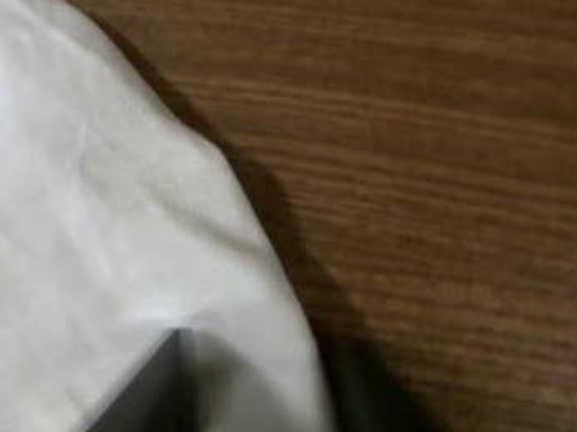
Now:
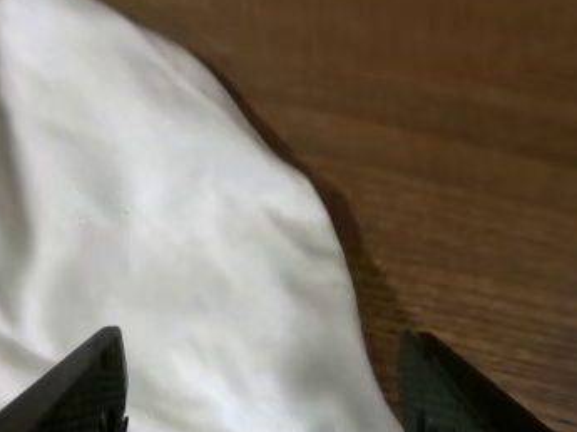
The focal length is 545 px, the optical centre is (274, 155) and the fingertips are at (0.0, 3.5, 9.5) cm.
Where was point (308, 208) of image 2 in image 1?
[220, 189]
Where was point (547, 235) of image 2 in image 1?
[566, 221]
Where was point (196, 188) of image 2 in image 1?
[65, 168]
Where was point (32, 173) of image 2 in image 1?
out of view
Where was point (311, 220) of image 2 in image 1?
[225, 205]
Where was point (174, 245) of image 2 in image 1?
[40, 257]
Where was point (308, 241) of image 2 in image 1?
[222, 235]
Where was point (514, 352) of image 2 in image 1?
[534, 393]
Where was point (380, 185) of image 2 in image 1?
[330, 166]
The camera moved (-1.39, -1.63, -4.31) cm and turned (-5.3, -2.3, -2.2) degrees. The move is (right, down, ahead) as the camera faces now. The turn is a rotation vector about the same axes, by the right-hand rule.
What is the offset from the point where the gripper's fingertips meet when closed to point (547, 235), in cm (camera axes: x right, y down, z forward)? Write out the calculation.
In image 1: (566, 221)
Lens distortion: small
Without the rotation = (566, 221) rotated by (5.3, 2.3, 2.2) degrees = (590, 183)
Disparity in y = 183 - 235 = -52 px
Pixels from centre = 183 - 155 = 28 px
Depth = (focal length * move down - pixels from centre * move ahead) / disparity = (545 * (-1.63) - 28 * (-4.31)) / (-52) = (-888.35 - (-120.68)) / (-52) = -767.67 / (-52) = 14.8 cm
Right of the camera = (x - centre x) * depth / focal length = (547 - 274) * 14.8 / 545 = 7.4 cm
Down from the camera = (y - centre y) * depth / focal length = (235 - 155) * 14.8 / 545 = 2.2 cm
Offset = (right, down, depth) - fingertips = (7.4, 2.2, 14.8) - (0.0, 3.5, 9.5) = (7.4, -1.3, 5.3) cm
Between the fingers? no
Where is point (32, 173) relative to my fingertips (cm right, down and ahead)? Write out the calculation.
In image 1: out of view, so can't triangulate
Estimated depth ~ 17.2 cm
Right of the camera = (x - centre x) * depth / focal length = (32 - 274) * 17.2 / 545 = -7.6 cm
Down from the camera = (y - centre y) * depth / focal length = (173 - 155) * 17.2 / 545 = 0.6 cm
Offset = (right, down, depth) - fingertips = (-7.6, 0.6, 17.2) - (0.0, 3.5, 9.5) = (-7.6, -2.9, 7.7) cm
Between the fingers? no
